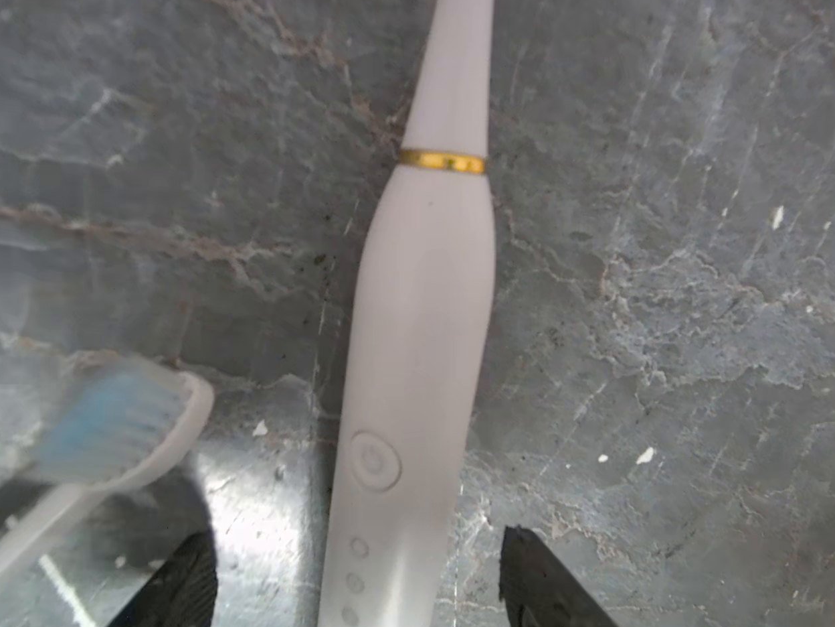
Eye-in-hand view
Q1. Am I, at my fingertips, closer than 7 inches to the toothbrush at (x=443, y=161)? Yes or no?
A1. yes

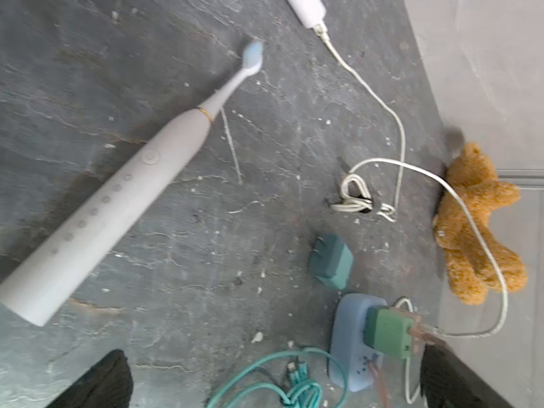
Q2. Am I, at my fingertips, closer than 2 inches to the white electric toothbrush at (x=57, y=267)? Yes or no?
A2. no

